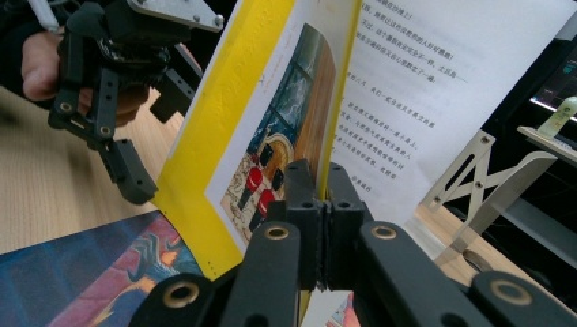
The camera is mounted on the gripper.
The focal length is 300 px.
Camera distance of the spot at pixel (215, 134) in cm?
Around 19.0cm.
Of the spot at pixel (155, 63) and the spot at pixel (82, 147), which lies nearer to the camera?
The spot at pixel (155, 63).
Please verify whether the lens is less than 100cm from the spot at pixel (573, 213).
No.
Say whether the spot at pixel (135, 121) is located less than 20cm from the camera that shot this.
No.
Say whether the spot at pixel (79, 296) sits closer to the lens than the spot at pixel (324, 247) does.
No.
